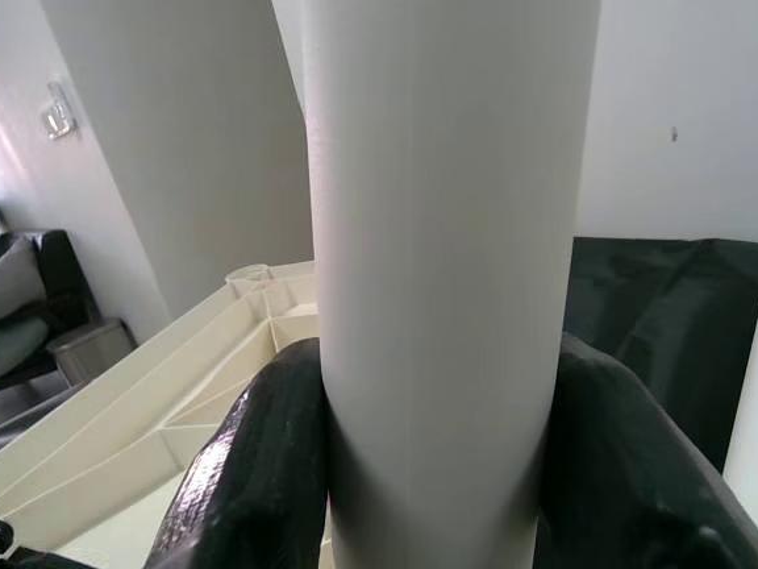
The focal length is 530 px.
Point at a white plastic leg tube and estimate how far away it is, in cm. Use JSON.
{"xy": [449, 104], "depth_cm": 5.7}
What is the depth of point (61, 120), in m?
0.996
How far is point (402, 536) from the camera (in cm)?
7.1
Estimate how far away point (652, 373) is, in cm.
30.1
